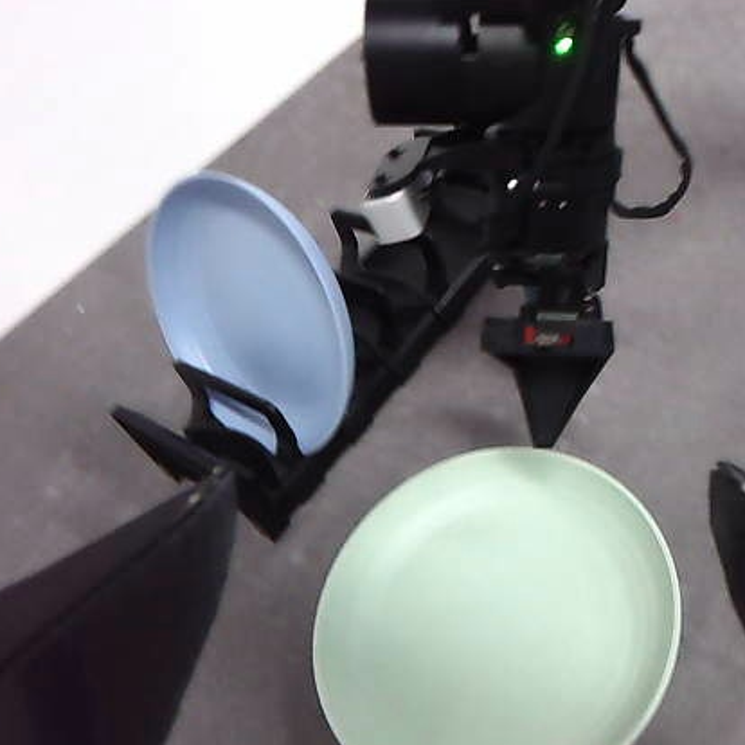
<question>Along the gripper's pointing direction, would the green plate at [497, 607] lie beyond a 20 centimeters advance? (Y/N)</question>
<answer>Y</answer>
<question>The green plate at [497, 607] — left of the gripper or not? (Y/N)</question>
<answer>N</answer>
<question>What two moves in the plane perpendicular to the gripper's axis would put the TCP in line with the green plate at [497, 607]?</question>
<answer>1.2 centimeters to the right and 24.0 centimeters down</answer>
